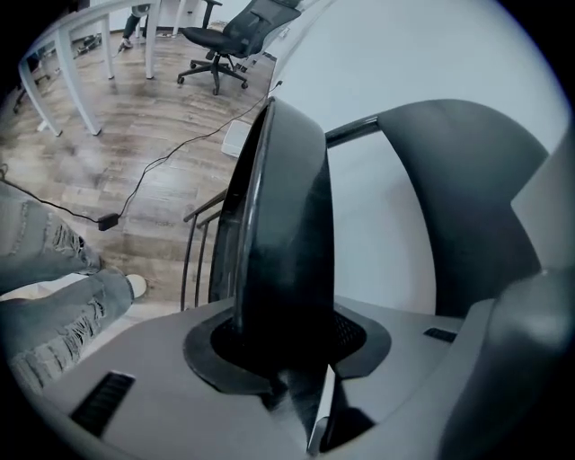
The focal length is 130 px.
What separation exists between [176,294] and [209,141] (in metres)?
0.94

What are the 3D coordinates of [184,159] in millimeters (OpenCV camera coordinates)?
(-624, -418, 651)

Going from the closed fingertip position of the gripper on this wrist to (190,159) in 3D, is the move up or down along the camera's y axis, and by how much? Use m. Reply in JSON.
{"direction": "up", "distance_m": 0.475}

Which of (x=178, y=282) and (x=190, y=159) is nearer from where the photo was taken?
(x=178, y=282)

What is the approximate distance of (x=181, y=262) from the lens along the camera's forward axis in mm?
575

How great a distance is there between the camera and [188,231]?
24.34 inches

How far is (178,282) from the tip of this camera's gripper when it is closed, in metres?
0.74

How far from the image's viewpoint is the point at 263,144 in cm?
7.4

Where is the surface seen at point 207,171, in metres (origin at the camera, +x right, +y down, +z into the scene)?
(-0.485, -0.349, 0.720)

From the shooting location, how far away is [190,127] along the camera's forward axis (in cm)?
68.0

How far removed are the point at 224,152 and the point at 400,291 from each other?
3.384ft

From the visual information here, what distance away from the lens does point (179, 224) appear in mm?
599

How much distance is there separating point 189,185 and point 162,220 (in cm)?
24.4

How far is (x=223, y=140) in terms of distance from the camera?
31.45 inches

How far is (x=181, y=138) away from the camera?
648 mm

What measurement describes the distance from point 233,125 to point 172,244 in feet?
2.74

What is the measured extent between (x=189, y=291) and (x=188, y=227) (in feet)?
1.09

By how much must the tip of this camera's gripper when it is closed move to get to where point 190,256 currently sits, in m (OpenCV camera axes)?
(-0.512, 0.093, 0.501)

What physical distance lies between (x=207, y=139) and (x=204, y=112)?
29.3 cm

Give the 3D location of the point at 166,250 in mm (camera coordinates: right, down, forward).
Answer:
(-609, 110, 544)

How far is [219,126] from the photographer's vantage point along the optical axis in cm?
79.8

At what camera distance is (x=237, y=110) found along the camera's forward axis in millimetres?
898
